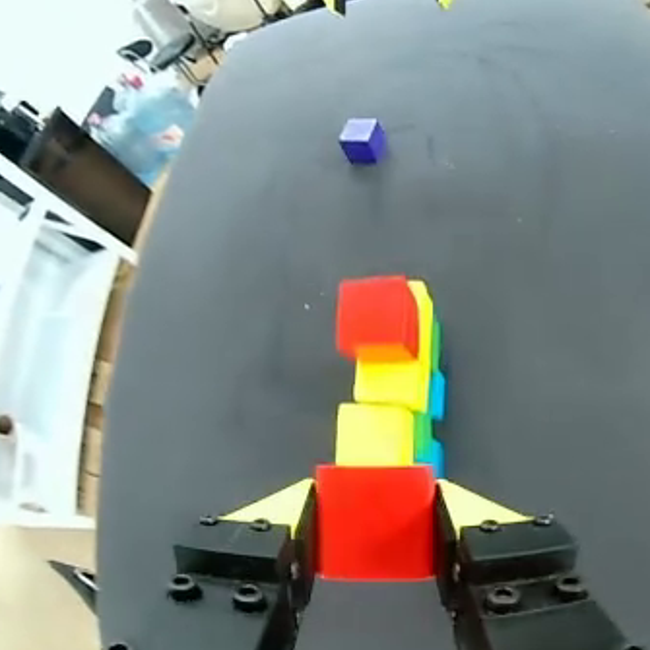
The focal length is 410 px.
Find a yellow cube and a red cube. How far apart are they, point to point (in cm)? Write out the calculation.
Yellow cube: at (375, 433), depth ≈ 18.9 cm
Red cube: at (379, 313), depth ≈ 17.3 cm
Offset in the image plane ≈ 5.6 cm
Depth offset = 18.9 − 17.3 = 1.6 cm
Straight-line distance = √(offset in the image plane² + depth offset²) = √(5.6² + 1.6²) = 5.8 cm
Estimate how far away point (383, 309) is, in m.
0.173
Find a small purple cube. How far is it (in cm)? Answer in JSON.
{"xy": [361, 138], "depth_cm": 33.5}
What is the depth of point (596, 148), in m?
0.299
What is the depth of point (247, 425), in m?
0.309
